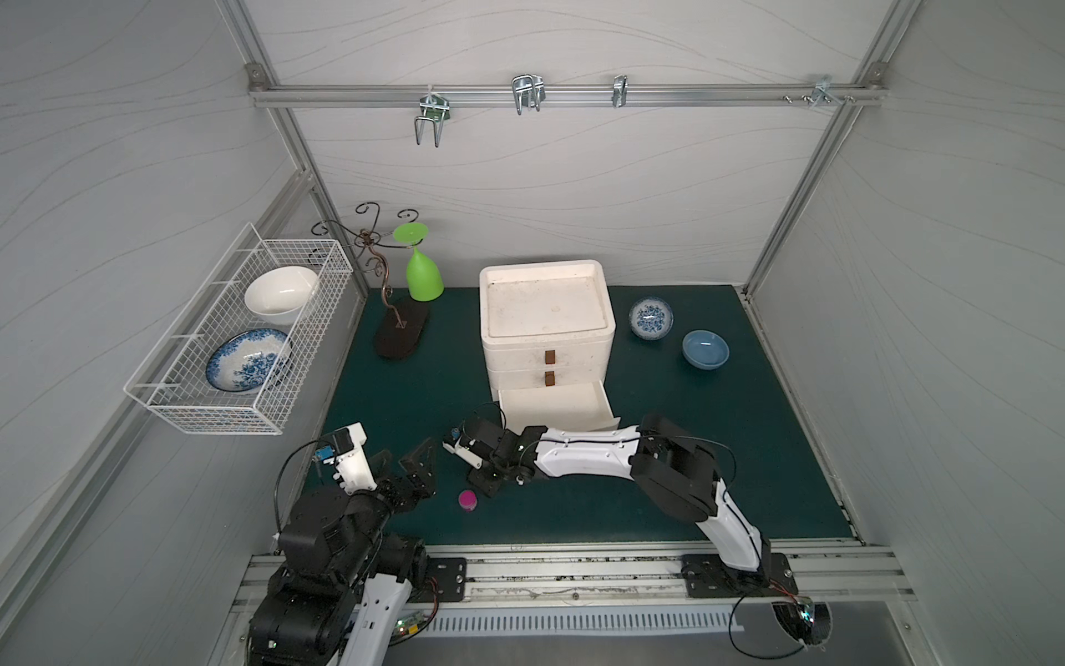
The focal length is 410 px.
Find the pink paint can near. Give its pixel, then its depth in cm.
(467, 499), 81.9 cm
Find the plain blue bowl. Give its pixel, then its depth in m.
(707, 349), 1.076 m
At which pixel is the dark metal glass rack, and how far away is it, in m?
(394, 338), 1.101 m
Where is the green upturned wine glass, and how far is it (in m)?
(424, 282), 0.945 m
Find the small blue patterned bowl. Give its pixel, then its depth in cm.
(652, 318), 114.0 cm
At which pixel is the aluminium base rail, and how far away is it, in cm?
(587, 575), 76.3 cm
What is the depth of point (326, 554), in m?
0.430
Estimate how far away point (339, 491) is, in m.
0.461
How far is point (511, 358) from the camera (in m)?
0.841
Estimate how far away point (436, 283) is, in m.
0.967
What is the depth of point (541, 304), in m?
0.879
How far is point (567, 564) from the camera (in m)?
0.771
